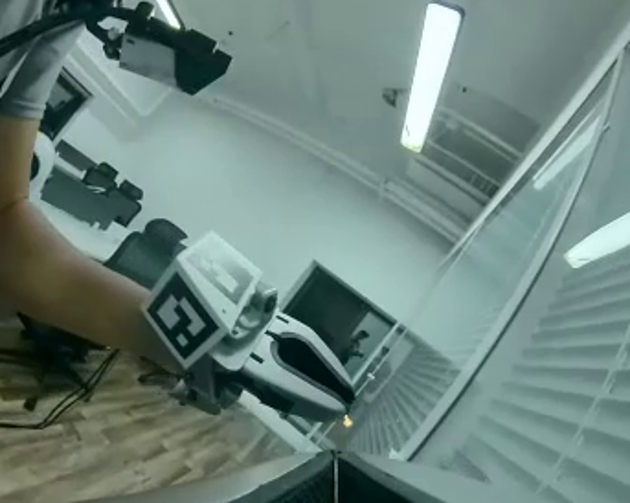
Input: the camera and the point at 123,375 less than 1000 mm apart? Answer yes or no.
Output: No
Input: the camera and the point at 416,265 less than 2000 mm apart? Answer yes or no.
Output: No
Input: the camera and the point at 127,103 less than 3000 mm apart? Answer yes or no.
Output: No
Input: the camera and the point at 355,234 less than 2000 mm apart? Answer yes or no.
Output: No
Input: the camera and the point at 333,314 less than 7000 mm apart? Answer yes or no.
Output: Yes
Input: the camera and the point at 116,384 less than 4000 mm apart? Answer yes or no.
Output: Yes
